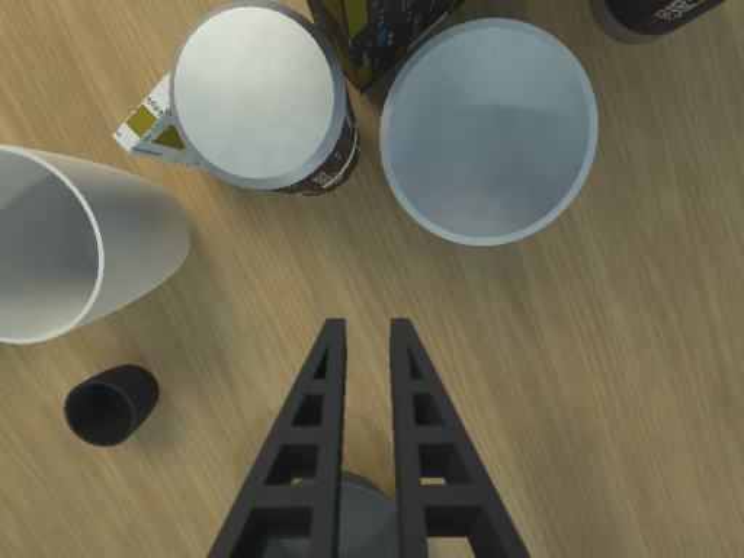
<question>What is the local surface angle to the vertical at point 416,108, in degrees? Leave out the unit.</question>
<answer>26</answer>
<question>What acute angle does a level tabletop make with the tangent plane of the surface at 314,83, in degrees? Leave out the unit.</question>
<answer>0</answer>
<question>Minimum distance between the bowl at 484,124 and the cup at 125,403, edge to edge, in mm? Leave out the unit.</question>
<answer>216</answer>
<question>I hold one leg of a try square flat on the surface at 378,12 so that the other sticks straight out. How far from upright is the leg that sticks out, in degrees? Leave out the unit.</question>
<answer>90</answer>
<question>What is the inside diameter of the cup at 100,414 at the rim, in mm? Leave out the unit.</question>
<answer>43</answer>
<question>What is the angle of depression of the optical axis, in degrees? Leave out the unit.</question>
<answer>79</answer>
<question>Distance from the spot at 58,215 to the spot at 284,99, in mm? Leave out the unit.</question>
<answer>199</answer>
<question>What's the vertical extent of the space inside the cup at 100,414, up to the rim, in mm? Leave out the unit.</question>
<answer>32</answer>
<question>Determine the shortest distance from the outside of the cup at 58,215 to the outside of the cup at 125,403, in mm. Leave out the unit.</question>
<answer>53</answer>
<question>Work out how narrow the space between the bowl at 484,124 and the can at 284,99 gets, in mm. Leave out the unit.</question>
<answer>12</answer>
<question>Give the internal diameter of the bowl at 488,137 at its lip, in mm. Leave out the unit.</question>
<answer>103</answer>
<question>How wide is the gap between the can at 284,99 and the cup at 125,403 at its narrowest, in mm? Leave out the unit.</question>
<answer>167</answer>
